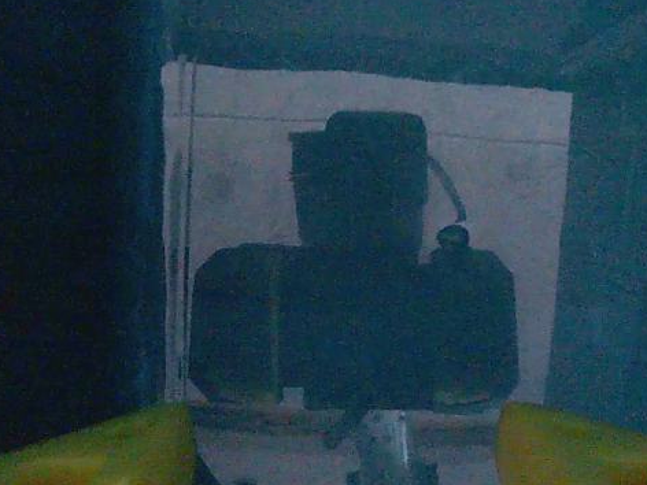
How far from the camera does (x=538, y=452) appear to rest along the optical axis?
0.250ft

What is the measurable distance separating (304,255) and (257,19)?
0.052m

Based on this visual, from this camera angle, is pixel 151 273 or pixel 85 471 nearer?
pixel 85 471

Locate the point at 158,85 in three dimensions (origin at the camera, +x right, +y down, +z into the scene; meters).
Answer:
(-0.036, -0.034, 0.117)

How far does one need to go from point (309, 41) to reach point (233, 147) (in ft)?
0.091

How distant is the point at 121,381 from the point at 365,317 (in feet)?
0.183

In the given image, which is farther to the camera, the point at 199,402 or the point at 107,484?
the point at 199,402

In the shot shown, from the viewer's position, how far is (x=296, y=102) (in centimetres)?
11.6

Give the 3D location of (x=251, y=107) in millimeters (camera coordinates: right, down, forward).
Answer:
(-16, -29, 116)

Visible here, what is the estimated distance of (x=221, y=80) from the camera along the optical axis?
11.6 cm

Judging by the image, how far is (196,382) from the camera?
12.2cm

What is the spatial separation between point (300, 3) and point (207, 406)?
9.1cm

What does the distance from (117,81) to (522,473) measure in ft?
0.352

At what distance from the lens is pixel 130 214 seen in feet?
0.381

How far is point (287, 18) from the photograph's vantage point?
0.372 feet

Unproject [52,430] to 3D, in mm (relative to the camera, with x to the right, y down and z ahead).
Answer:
(-51, 36, 103)

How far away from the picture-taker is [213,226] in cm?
11.5

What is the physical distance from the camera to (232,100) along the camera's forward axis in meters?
0.117

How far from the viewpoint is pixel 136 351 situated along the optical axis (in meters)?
0.120

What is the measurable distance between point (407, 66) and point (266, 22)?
0.032 metres

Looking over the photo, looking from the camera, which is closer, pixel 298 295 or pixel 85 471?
pixel 85 471
